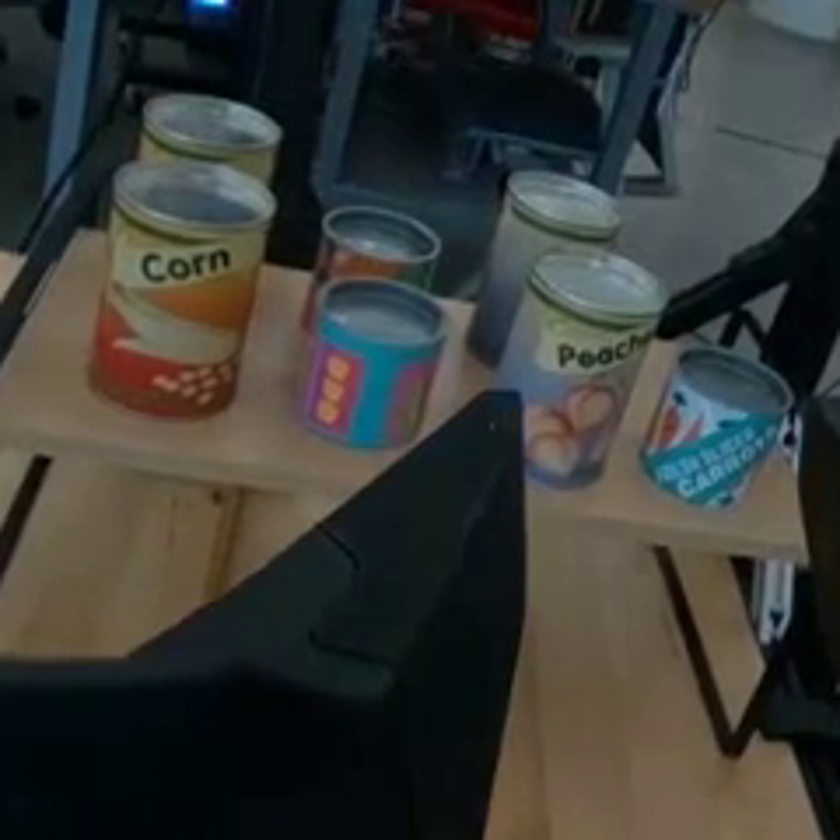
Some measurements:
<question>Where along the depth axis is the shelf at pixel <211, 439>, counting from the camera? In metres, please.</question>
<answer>About 0.505 m.</answer>
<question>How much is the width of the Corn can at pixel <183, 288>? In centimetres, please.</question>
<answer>About 6.2 cm.</answer>
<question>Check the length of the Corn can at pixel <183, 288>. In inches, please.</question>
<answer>About 4.5 in.</answer>
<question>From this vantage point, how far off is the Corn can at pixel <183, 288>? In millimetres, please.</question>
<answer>About 479 mm.</answer>
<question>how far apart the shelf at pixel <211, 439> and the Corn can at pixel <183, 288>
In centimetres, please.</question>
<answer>About 7.2 cm.</answer>
